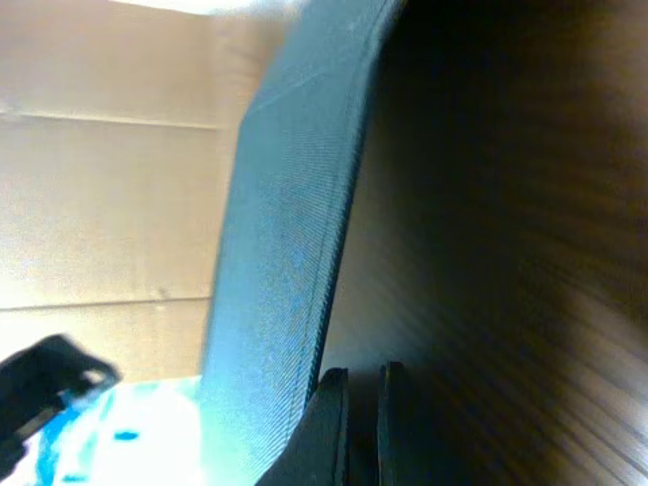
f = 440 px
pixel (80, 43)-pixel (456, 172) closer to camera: pixel (456, 172)
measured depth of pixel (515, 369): 0.113 meters
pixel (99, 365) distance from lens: 0.348 meters
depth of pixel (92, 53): 0.832 meters
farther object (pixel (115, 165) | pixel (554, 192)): pixel (115, 165)
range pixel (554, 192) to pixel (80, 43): 0.953 meters
